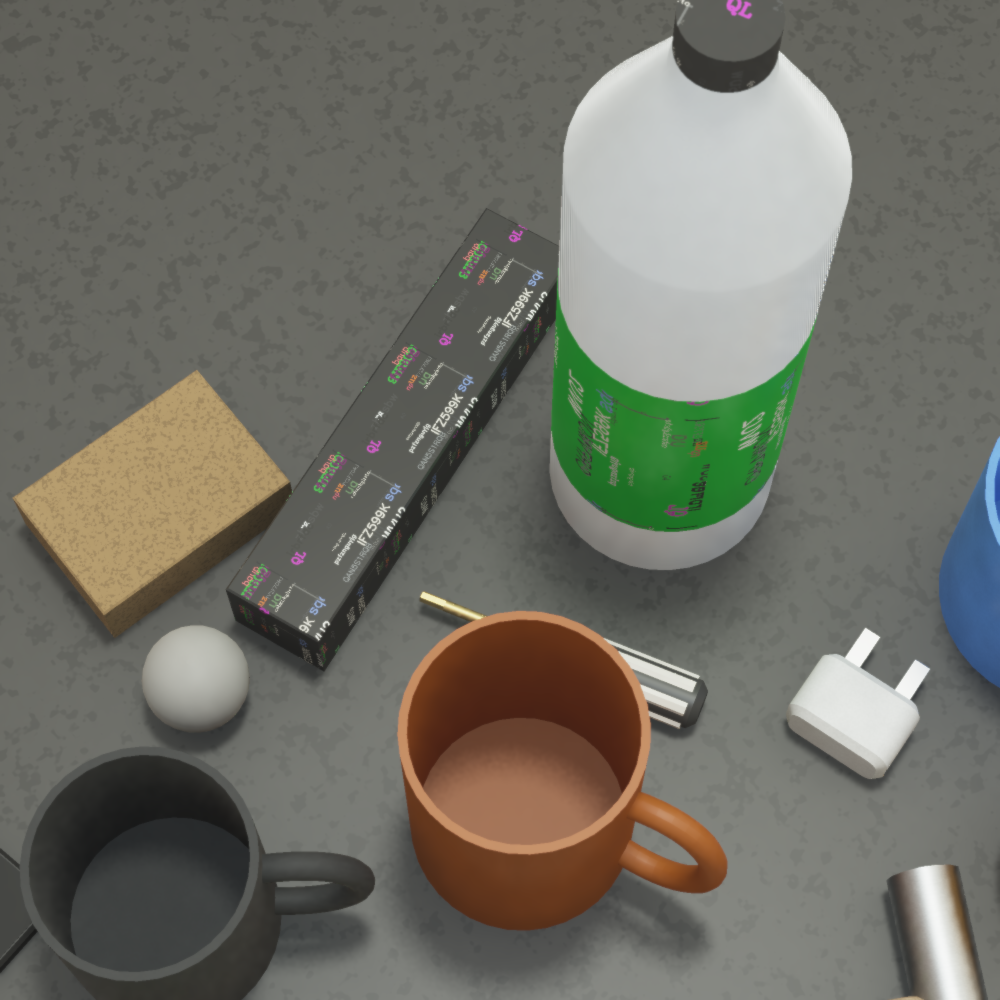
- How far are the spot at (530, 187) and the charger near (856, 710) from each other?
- roughly 10.4 in
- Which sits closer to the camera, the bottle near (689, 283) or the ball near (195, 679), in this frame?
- the bottle
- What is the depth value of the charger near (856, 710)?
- roughly 34.1 in
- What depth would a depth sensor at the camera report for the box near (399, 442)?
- roughly 35.2 in
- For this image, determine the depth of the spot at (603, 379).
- roughly 30.7 in
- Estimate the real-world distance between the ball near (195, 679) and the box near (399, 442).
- roughly 4.7 in
